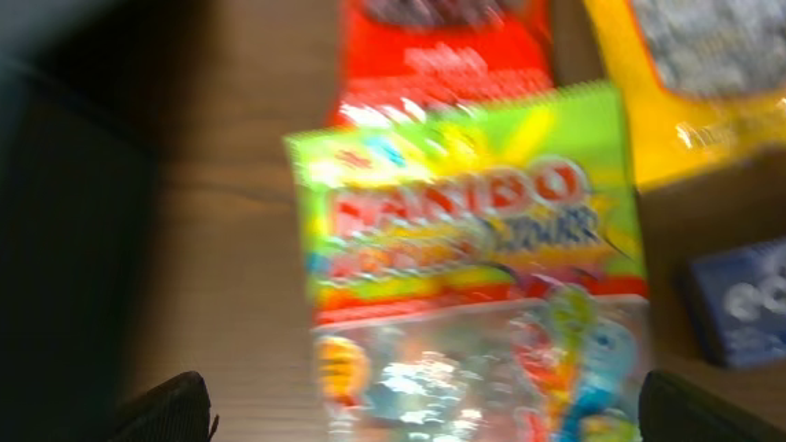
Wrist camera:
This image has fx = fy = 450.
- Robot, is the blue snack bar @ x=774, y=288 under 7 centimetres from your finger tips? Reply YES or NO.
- NO
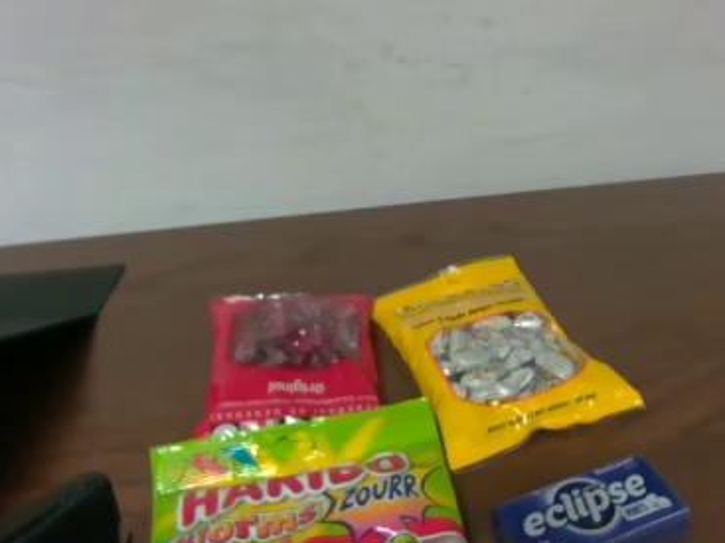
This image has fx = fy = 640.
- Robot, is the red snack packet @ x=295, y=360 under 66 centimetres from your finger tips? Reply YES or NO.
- YES
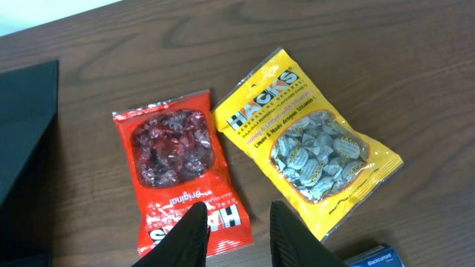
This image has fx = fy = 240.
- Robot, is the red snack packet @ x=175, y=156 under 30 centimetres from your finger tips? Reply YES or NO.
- YES
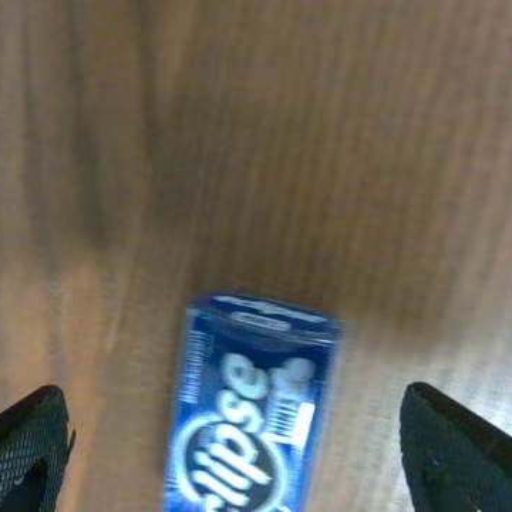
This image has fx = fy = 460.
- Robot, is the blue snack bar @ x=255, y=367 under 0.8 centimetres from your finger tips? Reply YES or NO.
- NO
